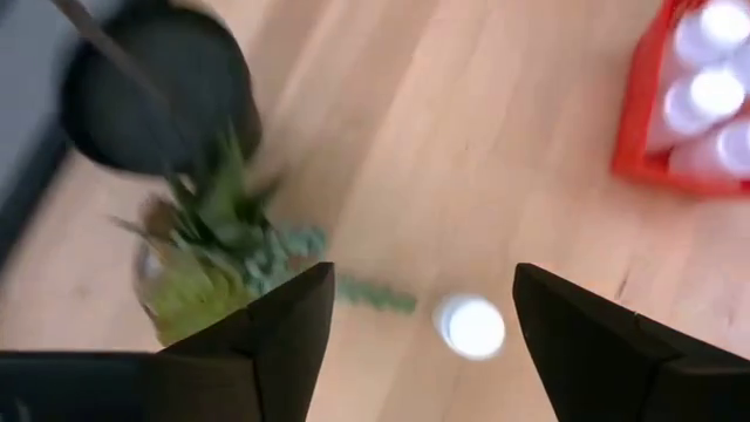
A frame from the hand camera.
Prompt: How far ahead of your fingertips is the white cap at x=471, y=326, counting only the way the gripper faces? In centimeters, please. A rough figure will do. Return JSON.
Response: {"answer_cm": 11}

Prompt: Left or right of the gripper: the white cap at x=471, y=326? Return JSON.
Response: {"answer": "right"}

